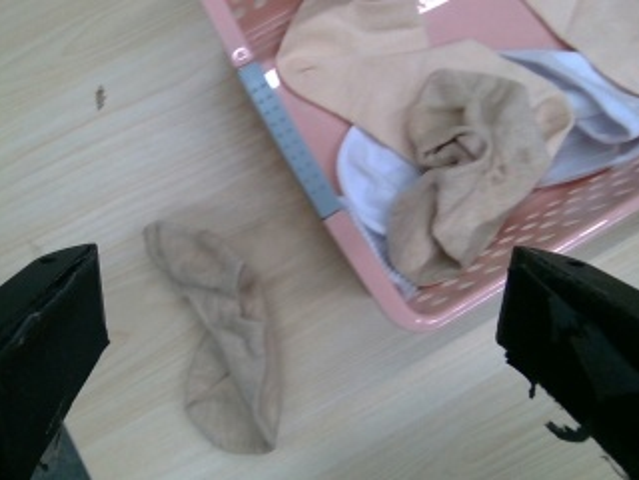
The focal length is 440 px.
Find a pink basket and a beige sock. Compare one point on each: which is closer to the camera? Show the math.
Pink basket: pixel (568, 213), depth ≈ 22.3 cm
Beige sock: pixel (234, 395), depth ≈ 26.7 cm
Compare the depths: 22.3 < 26.7
Answer: pink basket
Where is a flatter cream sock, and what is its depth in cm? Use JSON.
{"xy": [480, 149], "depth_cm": 22.7}
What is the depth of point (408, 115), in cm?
26.5
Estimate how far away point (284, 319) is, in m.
0.272
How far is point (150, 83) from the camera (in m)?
0.282
